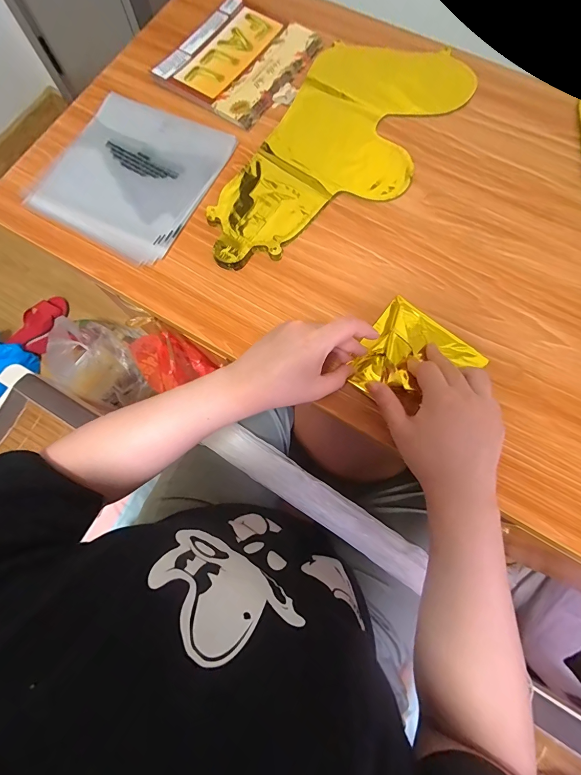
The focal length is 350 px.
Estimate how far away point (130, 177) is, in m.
0.440
